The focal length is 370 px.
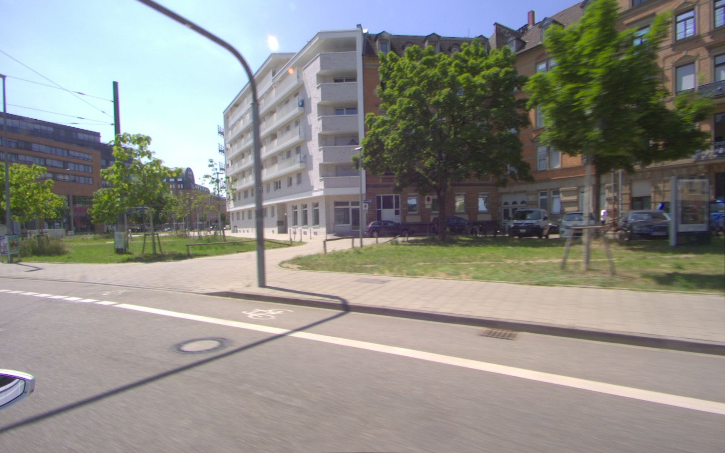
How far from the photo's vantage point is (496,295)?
7.18 metres

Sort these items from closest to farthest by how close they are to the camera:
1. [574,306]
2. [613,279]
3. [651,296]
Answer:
1. [574,306]
2. [651,296]
3. [613,279]

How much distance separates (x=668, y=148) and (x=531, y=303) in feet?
39.0

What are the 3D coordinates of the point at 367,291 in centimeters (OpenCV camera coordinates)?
(11, 121, 803)

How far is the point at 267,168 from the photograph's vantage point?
46.9 meters

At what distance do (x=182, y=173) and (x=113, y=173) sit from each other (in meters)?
3.14

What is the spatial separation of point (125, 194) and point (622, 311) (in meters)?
19.3

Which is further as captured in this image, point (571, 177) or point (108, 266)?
point (571, 177)

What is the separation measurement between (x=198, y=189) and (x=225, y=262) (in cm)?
2287

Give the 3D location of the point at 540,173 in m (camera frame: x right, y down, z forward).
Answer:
(15.77, -5.16, 33.02)

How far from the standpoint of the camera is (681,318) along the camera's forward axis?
5308 mm

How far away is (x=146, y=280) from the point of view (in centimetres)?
1105

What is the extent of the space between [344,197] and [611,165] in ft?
80.9

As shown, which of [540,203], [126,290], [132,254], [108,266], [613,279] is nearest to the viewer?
[613,279]

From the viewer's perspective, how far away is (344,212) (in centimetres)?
4083

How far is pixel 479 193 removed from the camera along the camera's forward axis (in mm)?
36600

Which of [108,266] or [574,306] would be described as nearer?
[574,306]

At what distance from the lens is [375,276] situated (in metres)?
9.78

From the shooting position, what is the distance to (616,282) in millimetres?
7723

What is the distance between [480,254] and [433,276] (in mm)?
5418

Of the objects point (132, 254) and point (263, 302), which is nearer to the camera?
point (263, 302)

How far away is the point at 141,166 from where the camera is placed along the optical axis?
17464mm

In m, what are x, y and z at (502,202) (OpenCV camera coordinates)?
(13.80, -2.97, 36.62)
